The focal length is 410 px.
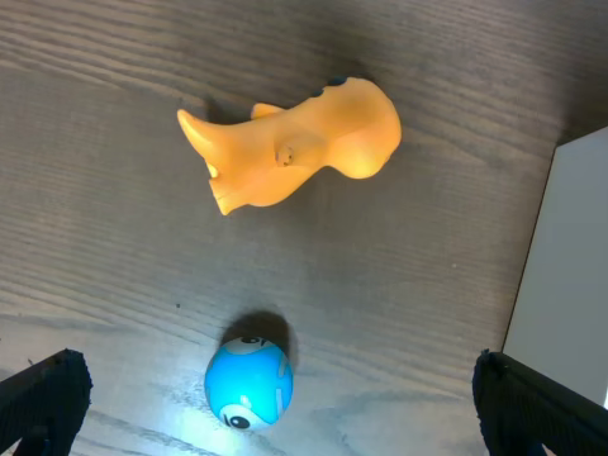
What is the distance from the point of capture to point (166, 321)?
0.996ft

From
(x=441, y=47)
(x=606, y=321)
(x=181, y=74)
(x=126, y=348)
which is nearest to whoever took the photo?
(x=606, y=321)

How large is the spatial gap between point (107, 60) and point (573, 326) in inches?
14.89

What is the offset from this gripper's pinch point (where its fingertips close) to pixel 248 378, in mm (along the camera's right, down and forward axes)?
(-27, 58, 156)

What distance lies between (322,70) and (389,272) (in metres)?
0.169

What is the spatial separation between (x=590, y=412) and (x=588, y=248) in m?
0.230

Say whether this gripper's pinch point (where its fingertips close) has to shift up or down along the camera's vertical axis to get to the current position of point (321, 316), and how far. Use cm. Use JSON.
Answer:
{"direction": "down", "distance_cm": 3.3}

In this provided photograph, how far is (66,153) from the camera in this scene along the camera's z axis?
1.009 feet

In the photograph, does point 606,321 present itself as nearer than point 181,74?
Yes

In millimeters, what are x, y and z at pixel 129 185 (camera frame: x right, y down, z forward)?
(-135, -33, 310)

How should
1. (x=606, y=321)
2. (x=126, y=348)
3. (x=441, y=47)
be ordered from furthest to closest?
(x=441, y=47) → (x=126, y=348) → (x=606, y=321)

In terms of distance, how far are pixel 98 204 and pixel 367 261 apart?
0.697ft

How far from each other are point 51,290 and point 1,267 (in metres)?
0.042

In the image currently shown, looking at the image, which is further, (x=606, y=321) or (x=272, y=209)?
(x=272, y=209)

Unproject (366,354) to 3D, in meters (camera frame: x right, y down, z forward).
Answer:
(0.047, 0.096, 0.315)

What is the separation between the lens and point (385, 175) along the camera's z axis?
12.94 inches

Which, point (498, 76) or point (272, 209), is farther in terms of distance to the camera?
point (498, 76)

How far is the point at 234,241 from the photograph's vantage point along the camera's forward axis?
313 millimetres

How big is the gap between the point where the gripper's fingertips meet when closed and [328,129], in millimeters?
198

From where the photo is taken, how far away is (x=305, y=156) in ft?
0.814

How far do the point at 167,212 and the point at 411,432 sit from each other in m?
0.249

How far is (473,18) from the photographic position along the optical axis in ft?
1.137

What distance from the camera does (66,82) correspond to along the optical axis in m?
0.312

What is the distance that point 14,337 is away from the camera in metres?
0.292

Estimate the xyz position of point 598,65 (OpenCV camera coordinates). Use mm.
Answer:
(242, -134, 352)

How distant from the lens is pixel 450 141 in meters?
0.336

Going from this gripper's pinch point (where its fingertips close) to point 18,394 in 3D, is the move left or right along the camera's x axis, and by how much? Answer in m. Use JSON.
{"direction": "left", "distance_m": 0.042}
